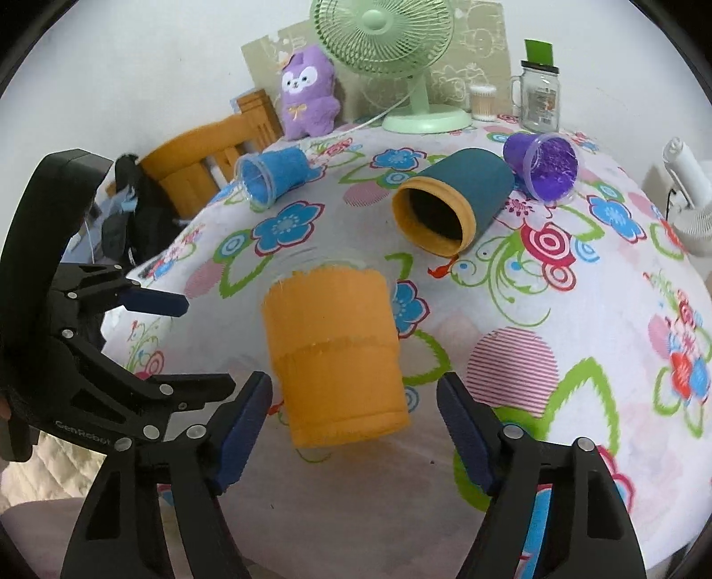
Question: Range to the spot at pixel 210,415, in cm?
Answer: 16.0 cm

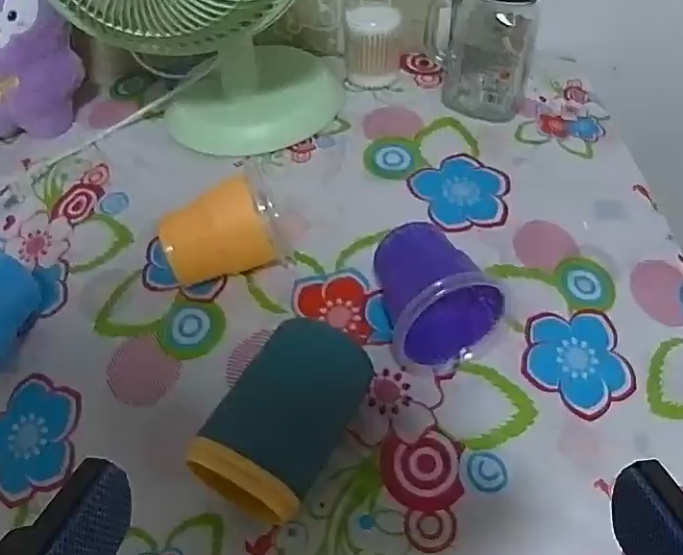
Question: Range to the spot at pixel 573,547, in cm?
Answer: 29.4 cm

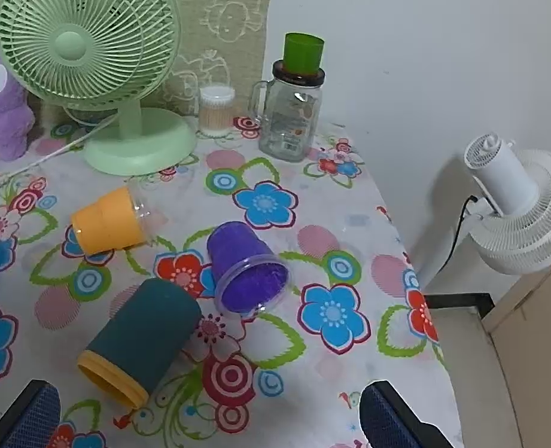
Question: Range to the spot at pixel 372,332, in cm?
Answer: 37.4 cm

